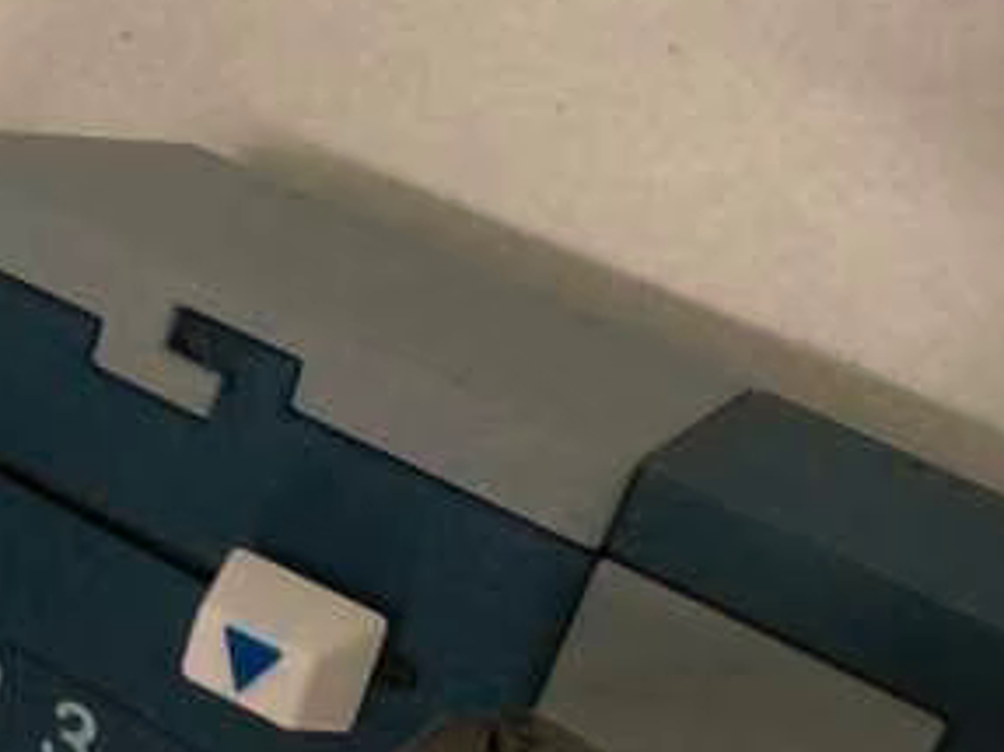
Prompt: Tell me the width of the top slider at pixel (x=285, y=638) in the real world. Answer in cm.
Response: I'd say 2.0 cm.

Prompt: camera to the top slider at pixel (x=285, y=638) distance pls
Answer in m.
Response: Roughly 0.151 m from the viewpoint.

